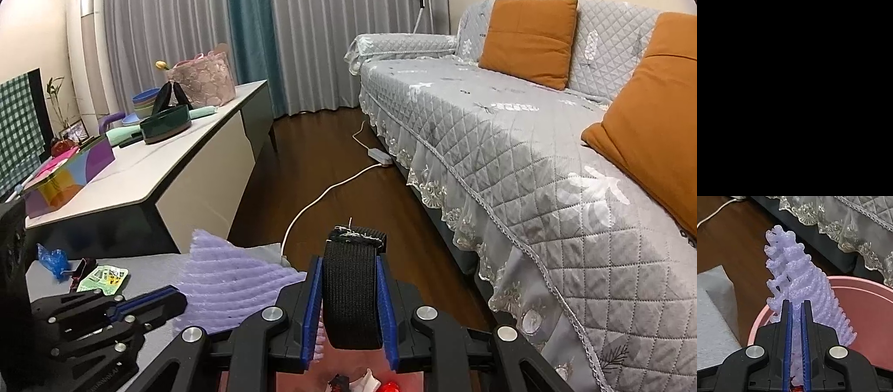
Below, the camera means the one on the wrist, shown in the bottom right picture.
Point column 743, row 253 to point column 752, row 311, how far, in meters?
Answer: 0.258 meters
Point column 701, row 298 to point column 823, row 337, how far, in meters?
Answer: 0.191 meters
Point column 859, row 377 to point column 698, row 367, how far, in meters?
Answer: 0.166 meters
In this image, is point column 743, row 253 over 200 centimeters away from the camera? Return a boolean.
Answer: false
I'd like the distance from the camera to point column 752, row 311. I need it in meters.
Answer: 0.631 meters
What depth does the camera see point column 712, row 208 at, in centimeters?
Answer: 99.3 centimeters
